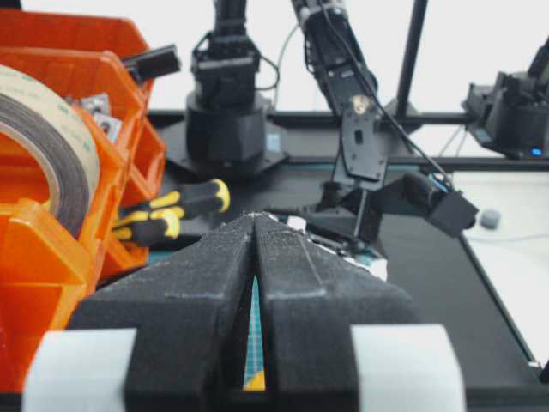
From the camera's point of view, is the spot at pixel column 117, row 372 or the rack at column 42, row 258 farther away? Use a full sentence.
Of the rack at column 42, row 258 and the spot at pixel column 117, row 372, the more remote from the camera is the rack at column 42, row 258.
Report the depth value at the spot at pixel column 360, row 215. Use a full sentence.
The scene depth at the spot at pixel column 360, row 215 is 55.2 cm.
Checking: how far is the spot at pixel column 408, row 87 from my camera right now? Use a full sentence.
Relative to the camera, the spot at pixel column 408, row 87 sits at a depth of 94.9 cm.
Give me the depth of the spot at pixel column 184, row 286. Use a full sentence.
The photo places the spot at pixel column 184, row 286 at a depth of 6.6 cm.
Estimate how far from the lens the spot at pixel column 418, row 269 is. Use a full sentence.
The spot at pixel column 418, row 269 sits 63.3 cm from the camera.
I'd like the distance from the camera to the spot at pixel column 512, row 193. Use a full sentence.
The distance between the lens and the spot at pixel column 512, row 193 is 80.0 cm.
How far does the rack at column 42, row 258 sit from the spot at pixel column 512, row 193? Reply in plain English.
Straight-line distance, the spot at pixel column 512, row 193 to the rack at column 42, row 258: 69.4 cm.
